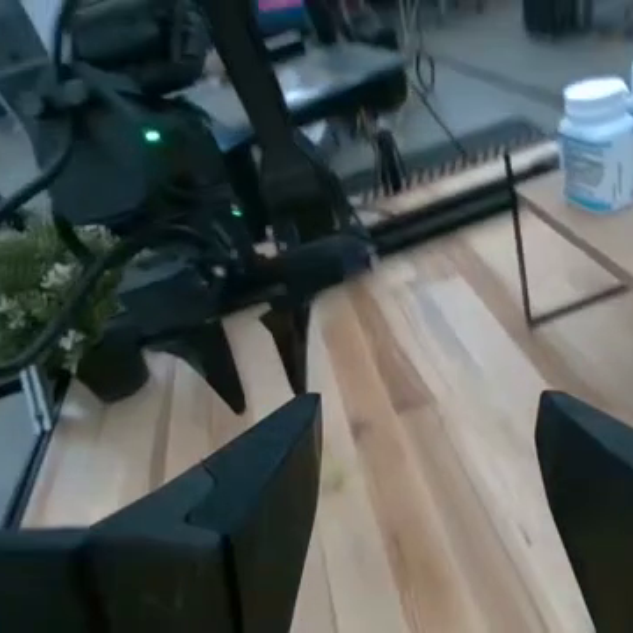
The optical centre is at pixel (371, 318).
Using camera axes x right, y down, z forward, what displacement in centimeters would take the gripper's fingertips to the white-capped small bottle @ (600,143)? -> (13.8, -13.5, 26.9)
